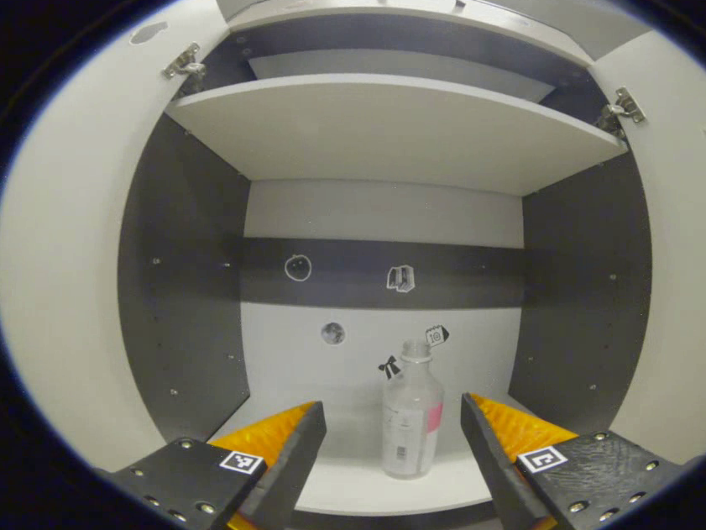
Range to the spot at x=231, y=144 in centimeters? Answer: ~29.7 centimetres.
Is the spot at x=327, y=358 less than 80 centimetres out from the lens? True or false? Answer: True.
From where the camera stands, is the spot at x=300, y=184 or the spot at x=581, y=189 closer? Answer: The spot at x=581, y=189.
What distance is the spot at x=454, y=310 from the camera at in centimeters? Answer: ~42.6 centimetres.
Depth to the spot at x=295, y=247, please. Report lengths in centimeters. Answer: ~43.6 centimetres.
